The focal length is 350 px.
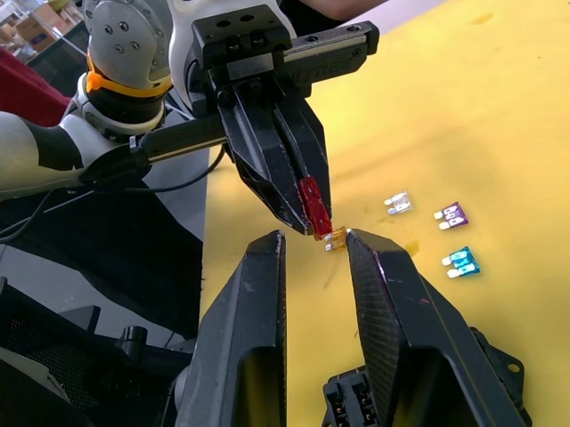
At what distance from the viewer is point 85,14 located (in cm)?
20.7

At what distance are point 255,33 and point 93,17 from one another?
0.127 meters

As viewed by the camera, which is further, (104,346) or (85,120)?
(104,346)

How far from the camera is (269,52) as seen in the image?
5.50 inches

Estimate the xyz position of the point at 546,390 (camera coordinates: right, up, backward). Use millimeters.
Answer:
(130, -87, -169)

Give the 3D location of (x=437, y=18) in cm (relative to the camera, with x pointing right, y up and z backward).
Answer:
(18.6, 23.3, -41.0)

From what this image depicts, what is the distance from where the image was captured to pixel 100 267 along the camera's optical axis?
0.875 meters

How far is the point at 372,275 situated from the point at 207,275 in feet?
0.899

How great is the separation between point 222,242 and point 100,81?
17.5cm

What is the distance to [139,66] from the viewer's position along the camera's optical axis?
0.738 ft

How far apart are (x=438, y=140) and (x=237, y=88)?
0.733 feet

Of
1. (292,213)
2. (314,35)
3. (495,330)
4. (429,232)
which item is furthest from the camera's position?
(429,232)

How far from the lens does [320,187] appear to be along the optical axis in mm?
110

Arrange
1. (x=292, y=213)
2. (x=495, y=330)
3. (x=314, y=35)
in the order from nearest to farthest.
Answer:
1. (x=292, y=213)
2. (x=314, y=35)
3. (x=495, y=330)

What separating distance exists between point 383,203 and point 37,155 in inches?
10.35

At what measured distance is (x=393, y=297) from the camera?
66mm

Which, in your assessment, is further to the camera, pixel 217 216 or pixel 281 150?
pixel 217 216

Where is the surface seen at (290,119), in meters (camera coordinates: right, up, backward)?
(0.003, 0.035, -0.130)

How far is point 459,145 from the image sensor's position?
0.950 ft

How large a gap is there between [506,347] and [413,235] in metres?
0.092

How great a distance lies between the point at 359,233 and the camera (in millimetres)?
106

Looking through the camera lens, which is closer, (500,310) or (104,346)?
(500,310)

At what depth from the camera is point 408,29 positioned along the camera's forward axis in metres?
0.424
